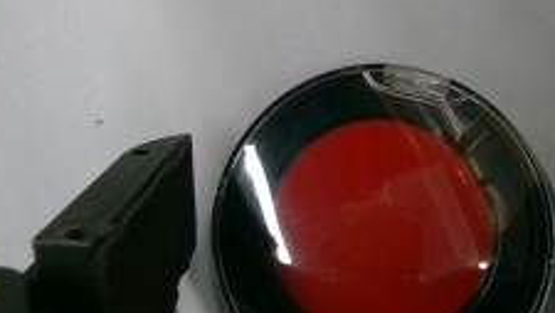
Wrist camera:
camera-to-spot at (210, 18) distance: 12 cm
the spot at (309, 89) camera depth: 10 cm
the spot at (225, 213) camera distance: 10 cm
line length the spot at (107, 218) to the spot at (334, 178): 5 cm
